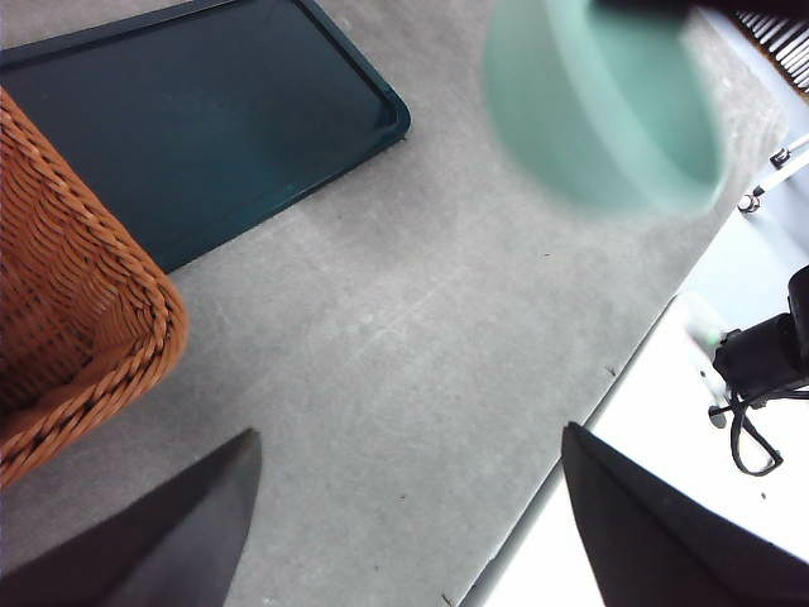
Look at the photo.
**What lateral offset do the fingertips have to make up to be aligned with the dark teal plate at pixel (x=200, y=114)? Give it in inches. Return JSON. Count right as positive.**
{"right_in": -5.6}

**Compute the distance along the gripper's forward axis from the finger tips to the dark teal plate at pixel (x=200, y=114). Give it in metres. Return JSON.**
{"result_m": 0.296}

